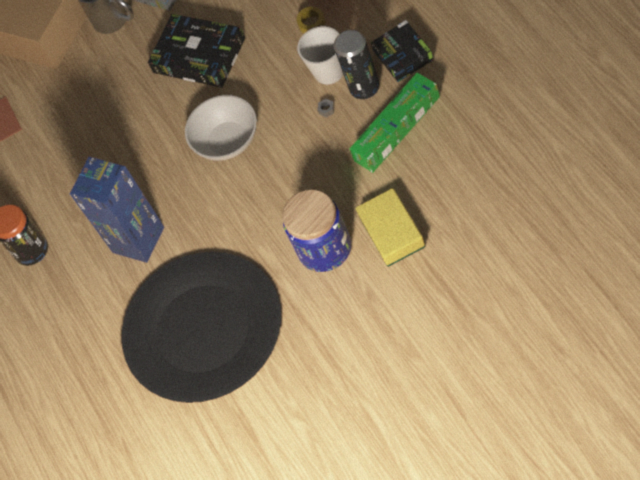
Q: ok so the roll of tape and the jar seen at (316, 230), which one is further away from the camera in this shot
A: The roll of tape
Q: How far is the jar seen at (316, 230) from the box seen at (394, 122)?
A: 0.9ft
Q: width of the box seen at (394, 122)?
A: 0.2ft
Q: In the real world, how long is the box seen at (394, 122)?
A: 0.6ft
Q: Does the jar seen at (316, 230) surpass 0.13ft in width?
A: Yes
